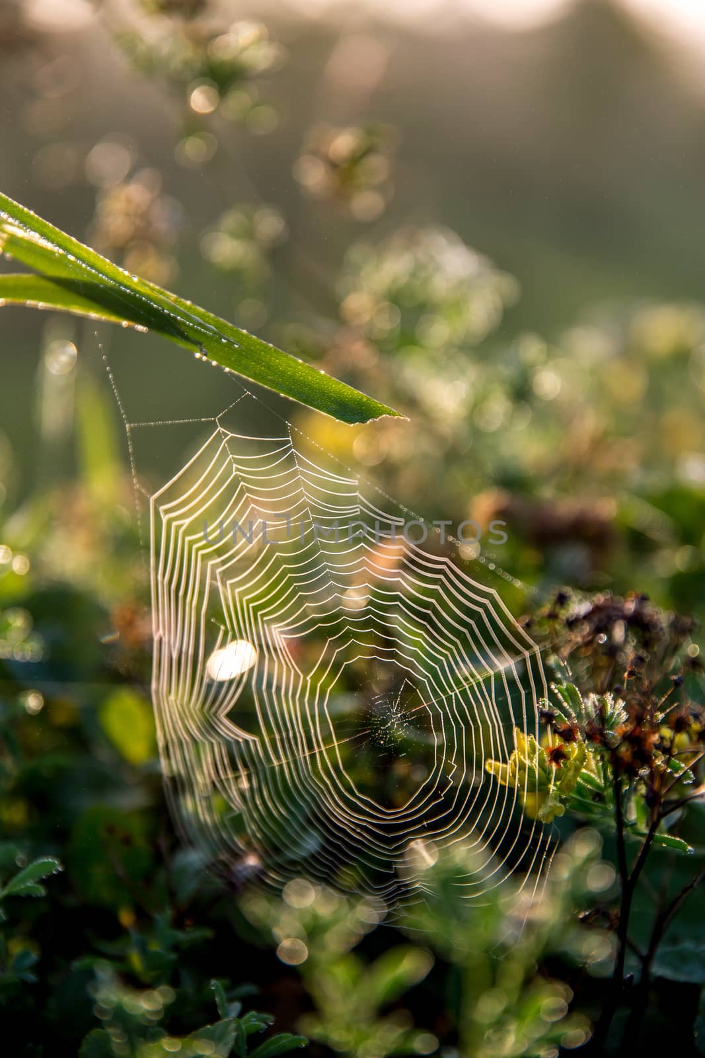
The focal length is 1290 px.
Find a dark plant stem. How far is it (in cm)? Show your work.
Position in the image: (624, 910)
Edge pixels: (600, 1052), (613, 760)
Apparent size = √((613 − 600)² + (1052 − 760)²) = 292 px
Real size ≈ 8.2 cm
Distance from the camera = focal length × real size ÷ apparent size = 1290 × 8.2 ÷ 292 = 36.2 cm
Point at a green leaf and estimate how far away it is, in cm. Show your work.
Position in the image: (129, 726)
Edge pixels: (115, 691), (145, 763)
Apparent size = √((145 − 115)² + (763 − 691)²) = 78 px
Real size ≈ 3.0 cm
Distance from the camera = focal length × real size ÷ apparent size = 1290 × 3.0 ÷ 78 = 49.6 cm
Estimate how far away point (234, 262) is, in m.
0.630
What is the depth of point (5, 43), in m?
0.599
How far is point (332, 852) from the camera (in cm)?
45.2
